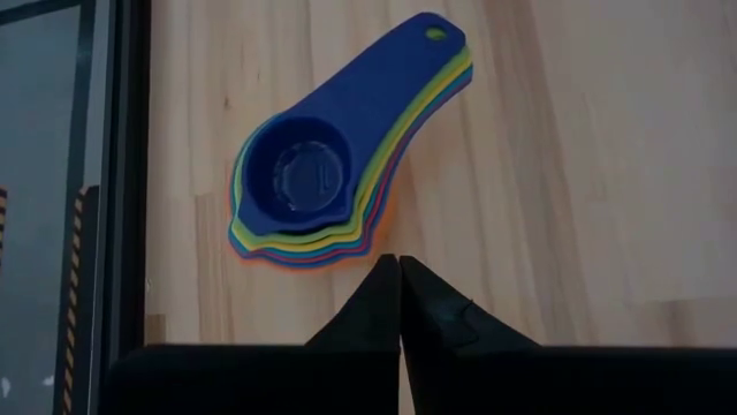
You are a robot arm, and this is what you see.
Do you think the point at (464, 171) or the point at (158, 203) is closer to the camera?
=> The point at (464, 171).
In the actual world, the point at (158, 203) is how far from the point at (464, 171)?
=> 21.0 cm.
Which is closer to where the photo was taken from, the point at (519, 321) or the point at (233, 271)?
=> The point at (519, 321).
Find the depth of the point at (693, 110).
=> 20.2 cm.
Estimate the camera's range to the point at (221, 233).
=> 24.7 cm.
